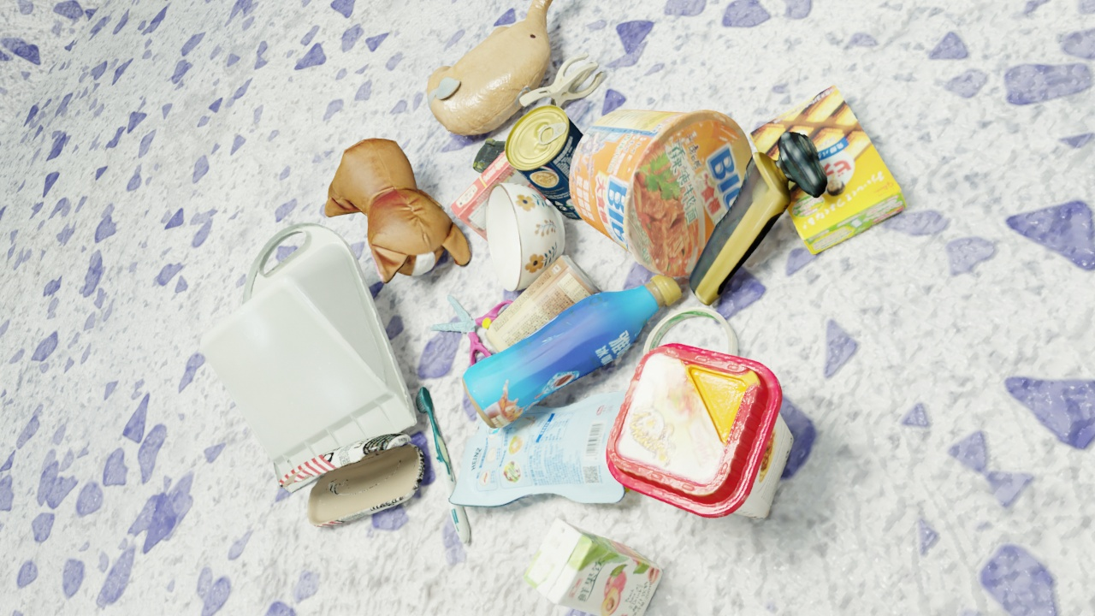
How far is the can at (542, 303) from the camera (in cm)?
78.7
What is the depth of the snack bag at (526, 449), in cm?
73.1
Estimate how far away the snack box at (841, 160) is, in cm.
70.0
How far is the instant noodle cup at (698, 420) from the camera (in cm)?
59.8
